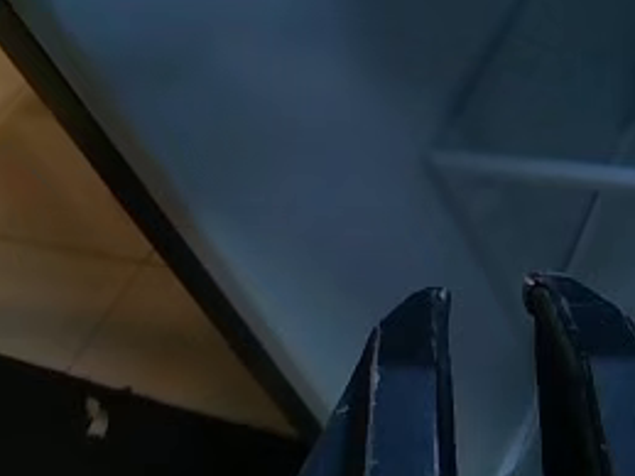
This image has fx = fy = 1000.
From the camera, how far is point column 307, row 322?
0.413 meters
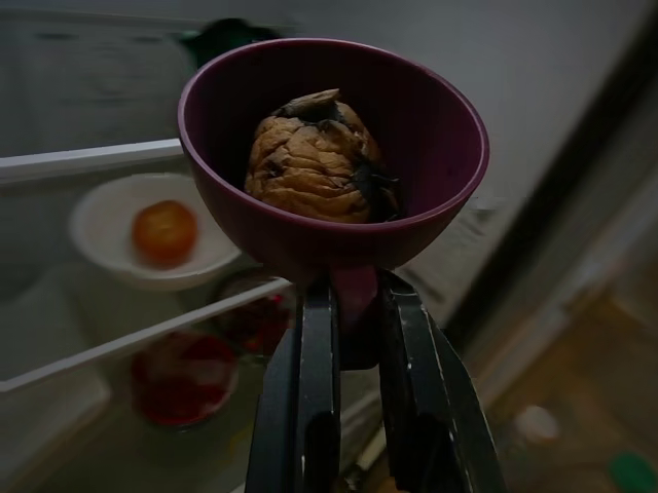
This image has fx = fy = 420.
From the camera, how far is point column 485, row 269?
0.397 meters
